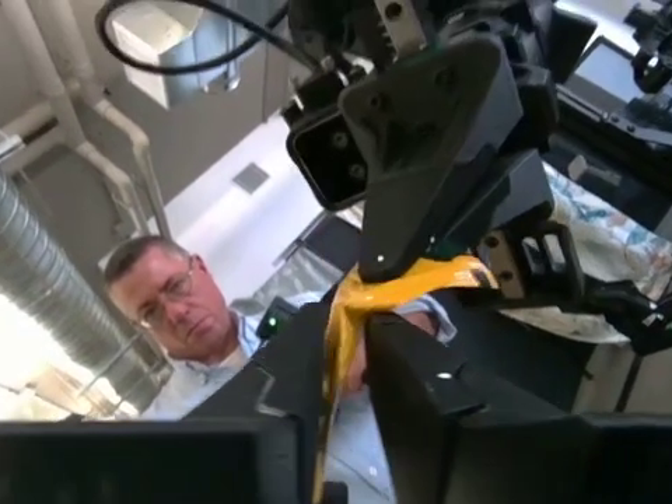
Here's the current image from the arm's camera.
Does point x=209, y=213 lie farther from the camera than point x=513, y=287? (yes/no)
=> yes
Can you tell how far point x=94, y=179 is from the camera in feet? Reply in plain English.
=> 8.7 feet from the camera.
What distance is point x=430, y=262 from the camera at in feet? Reply in plain English.
=> Depth: 0.4 feet.
